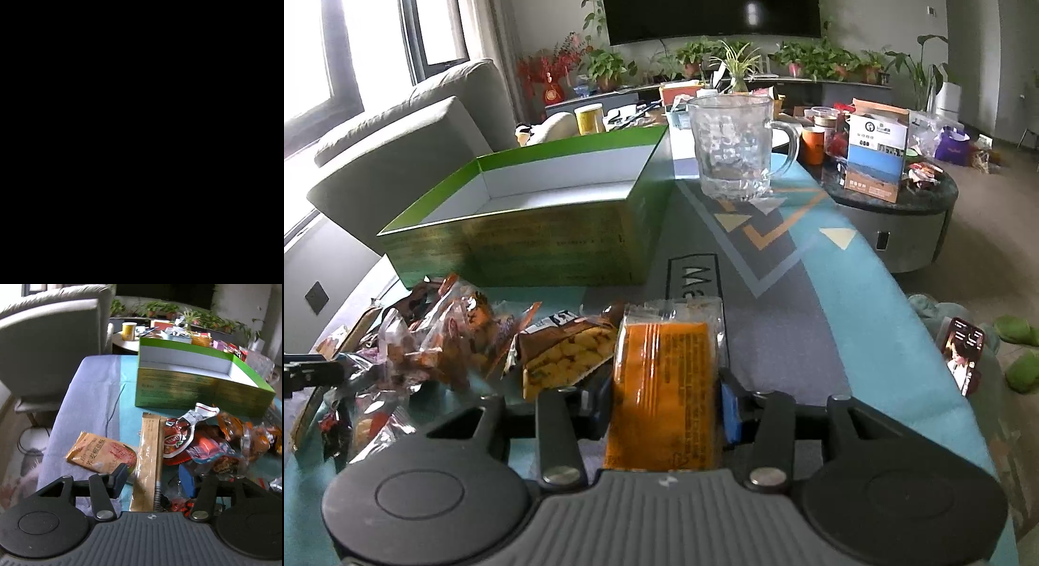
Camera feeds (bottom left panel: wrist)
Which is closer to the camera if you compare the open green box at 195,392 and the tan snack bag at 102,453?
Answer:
the tan snack bag
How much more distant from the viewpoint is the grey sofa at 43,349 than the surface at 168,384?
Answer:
25.7 centimetres
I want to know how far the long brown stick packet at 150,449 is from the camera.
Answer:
15.0 centimetres
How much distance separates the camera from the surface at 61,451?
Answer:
18.5 centimetres
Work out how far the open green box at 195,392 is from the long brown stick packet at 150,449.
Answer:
13.6 centimetres
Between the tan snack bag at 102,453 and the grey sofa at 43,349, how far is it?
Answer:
55.1 centimetres
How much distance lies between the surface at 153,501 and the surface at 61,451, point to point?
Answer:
13.1 centimetres
